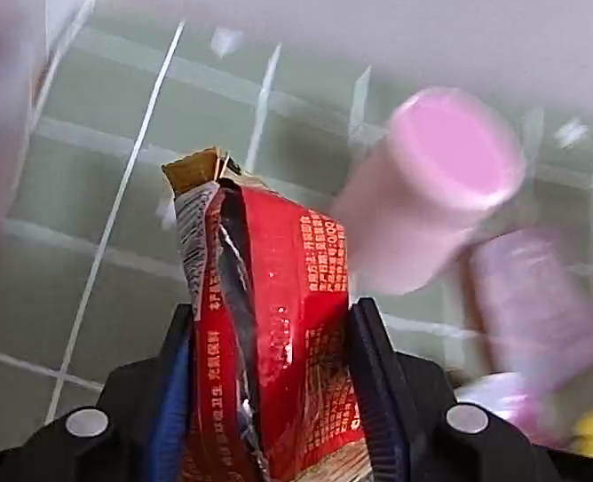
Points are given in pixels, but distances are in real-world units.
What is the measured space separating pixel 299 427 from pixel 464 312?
157mm

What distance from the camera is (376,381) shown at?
0.093m

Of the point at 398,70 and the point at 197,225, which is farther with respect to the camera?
the point at 398,70

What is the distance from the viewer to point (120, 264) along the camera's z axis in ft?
0.679

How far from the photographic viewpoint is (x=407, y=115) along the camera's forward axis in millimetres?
205

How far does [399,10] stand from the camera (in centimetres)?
26.8

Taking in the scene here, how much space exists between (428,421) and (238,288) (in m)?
0.048

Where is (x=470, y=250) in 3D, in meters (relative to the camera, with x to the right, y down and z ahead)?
(0.087, 0.006, 0.265)

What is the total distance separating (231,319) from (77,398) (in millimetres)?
103

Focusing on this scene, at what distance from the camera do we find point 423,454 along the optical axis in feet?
0.244

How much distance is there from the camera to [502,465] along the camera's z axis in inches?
2.63

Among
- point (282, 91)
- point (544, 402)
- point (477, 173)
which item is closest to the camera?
point (477, 173)

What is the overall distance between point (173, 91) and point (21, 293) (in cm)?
12.2

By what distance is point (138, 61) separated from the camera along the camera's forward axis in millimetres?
254

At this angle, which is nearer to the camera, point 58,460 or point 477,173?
point 58,460

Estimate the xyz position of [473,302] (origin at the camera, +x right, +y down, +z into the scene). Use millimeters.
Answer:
(84, 30, 251)

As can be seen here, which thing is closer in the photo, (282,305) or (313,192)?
(282,305)

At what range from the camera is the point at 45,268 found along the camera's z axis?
0.196 meters

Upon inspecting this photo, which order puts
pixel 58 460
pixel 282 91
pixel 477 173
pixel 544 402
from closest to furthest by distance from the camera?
1. pixel 58 460
2. pixel 477 173
3. pixel 544 402
4. pixel 282 91

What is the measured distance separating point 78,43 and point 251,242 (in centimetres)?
19.2

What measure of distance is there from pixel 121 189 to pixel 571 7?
24.7 centimetres

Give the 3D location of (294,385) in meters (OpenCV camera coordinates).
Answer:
(0.000, 0.030, 0.110)

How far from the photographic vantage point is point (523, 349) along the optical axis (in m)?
0.246
